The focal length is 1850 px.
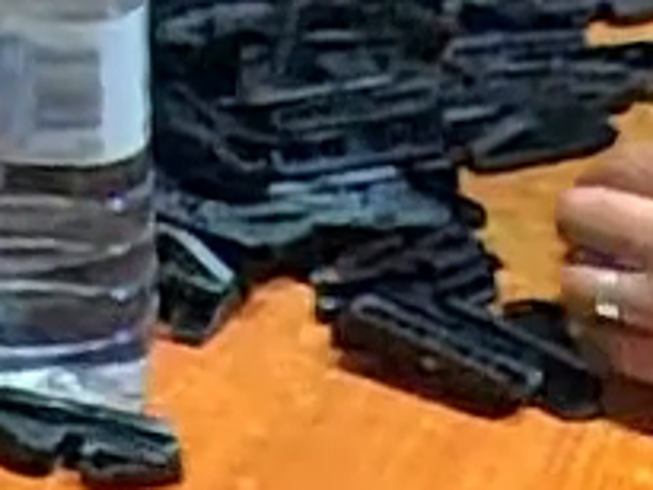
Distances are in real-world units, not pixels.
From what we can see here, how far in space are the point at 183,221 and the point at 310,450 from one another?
12.2cm

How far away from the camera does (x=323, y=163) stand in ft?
2.527

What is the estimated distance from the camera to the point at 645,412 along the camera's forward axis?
64.5 cm

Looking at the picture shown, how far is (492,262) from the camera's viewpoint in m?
0.741

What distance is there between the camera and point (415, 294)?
69.8cm

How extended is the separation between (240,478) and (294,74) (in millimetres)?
286

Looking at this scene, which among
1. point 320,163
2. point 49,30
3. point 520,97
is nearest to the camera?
point 49,30

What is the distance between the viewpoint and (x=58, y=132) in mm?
591

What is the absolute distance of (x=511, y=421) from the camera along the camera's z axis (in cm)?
64.8

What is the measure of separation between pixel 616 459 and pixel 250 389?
0.433 ft

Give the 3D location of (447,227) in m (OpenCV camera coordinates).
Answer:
(0.049, -0.007, 0.756)

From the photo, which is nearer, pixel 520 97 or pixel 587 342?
pixel 587 342

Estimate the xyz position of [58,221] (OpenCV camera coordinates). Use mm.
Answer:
(-90, -8, 623)

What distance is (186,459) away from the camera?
61.6 centimetres

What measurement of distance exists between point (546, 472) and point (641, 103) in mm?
309

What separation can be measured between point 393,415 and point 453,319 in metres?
0.055

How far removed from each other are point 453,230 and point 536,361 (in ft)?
0.347

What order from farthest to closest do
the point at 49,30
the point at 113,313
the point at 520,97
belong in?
the point at 520,97
the point at 113,313
the point at 49,30

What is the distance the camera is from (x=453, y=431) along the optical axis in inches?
25.27

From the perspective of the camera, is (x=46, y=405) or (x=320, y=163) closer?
(x=46, y=405)

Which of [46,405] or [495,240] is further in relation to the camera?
[495,240]

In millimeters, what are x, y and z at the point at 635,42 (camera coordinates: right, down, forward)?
(157, -103, 944)

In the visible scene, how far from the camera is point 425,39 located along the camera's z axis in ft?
3.022
